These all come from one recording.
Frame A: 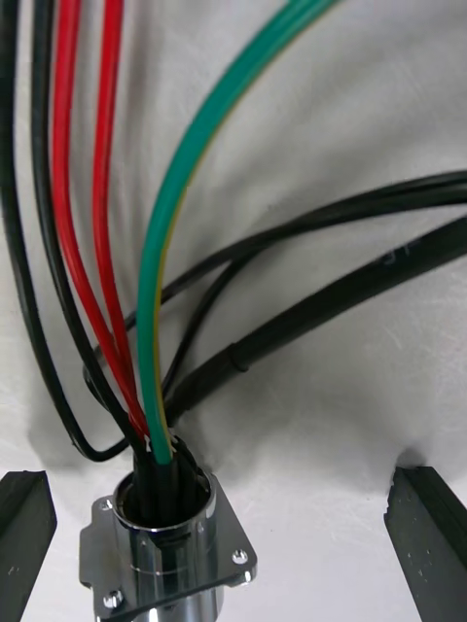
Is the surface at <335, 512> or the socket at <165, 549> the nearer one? The socket at <165, 549>
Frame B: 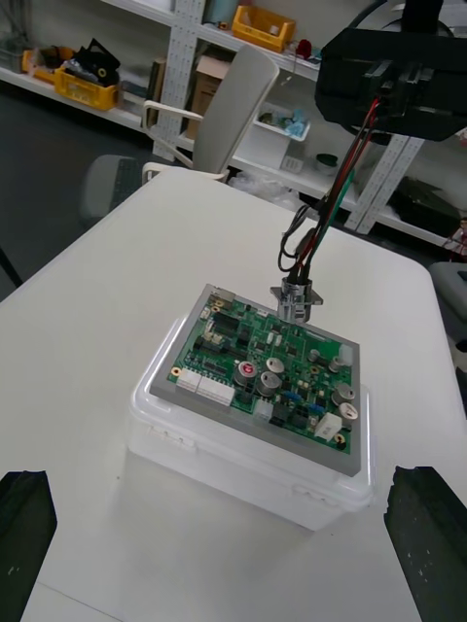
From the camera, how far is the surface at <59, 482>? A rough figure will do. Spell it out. Three hundred eighty millimetres
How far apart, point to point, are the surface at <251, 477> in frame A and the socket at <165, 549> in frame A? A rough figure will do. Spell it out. Twenty-eight millimetres
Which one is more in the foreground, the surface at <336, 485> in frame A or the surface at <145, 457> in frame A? The surface at <145, 457> in frame A
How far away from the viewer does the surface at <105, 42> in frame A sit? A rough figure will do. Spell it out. Forty-seven millimetres
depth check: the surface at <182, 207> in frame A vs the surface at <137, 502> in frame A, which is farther The surface at <137, 502> in frame A
